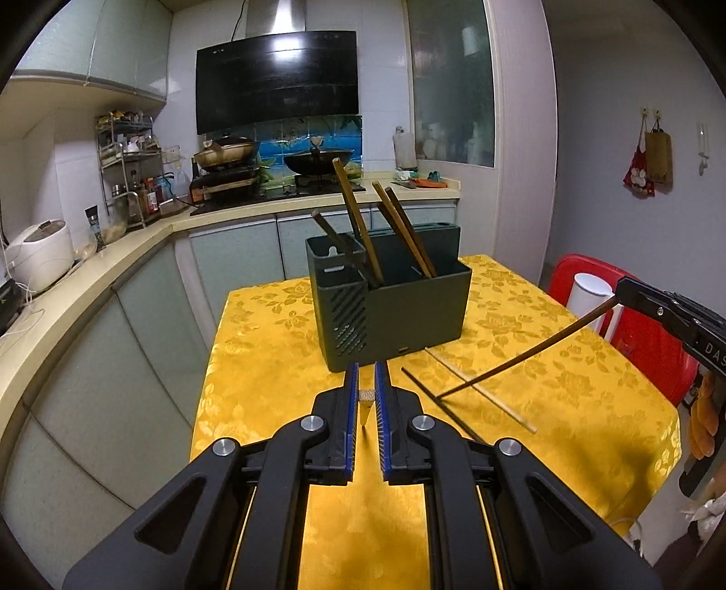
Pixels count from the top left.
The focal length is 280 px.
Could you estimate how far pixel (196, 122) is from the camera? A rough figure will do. 1.10m
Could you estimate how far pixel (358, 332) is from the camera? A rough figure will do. 0.34m
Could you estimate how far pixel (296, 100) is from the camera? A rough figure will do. 1.10m
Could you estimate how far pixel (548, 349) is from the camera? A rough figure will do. 0.37m
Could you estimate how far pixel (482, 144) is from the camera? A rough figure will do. 0.86m
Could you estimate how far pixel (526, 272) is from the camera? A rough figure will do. 1.02m
